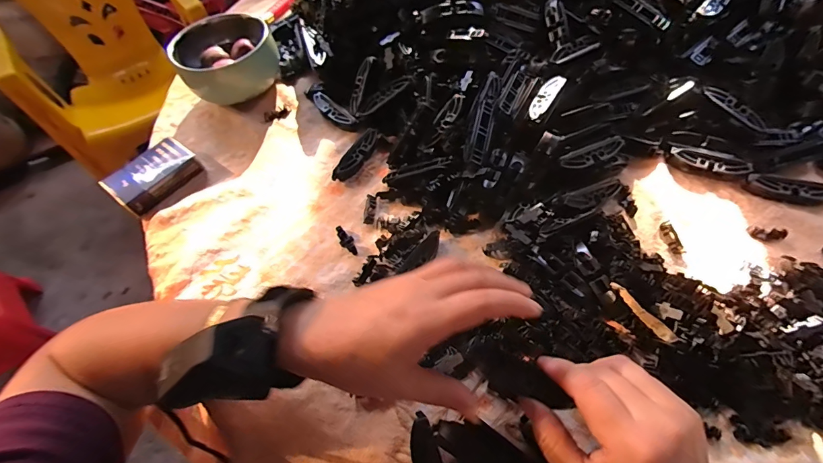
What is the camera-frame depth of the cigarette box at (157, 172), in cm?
43.6
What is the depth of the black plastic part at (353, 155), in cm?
43.4
